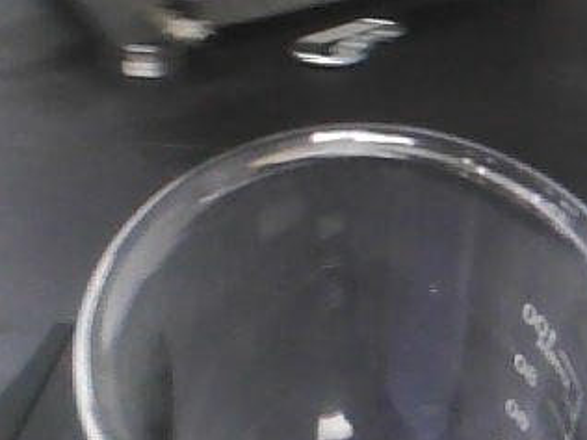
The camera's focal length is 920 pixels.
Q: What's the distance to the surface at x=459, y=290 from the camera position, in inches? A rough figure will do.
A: 5 inches.
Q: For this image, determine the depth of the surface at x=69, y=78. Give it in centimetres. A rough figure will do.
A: 76 centimetres.
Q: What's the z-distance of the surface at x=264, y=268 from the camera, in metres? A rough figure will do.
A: 0.13 metres.
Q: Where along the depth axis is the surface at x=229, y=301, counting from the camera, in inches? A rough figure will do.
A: 5 inches.
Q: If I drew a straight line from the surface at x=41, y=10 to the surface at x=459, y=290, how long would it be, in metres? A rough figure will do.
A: 0.79 metres.
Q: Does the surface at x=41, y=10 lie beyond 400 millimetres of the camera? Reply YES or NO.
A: YES.
